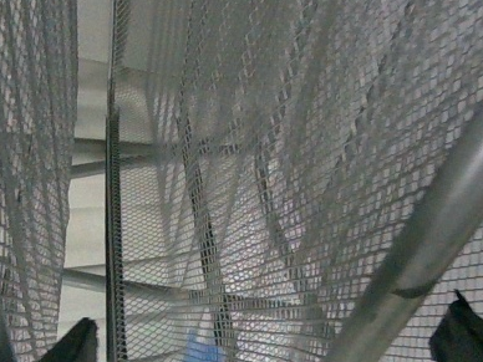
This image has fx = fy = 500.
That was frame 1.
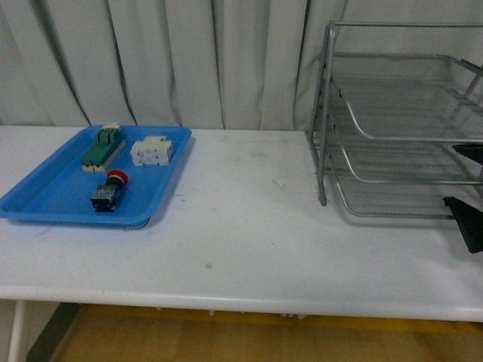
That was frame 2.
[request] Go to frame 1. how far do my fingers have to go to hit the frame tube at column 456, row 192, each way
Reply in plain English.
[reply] 26 millimeters to the right, 38 millimeters up and 16 millimeters back to reach the frame tube at column 456, row 192.
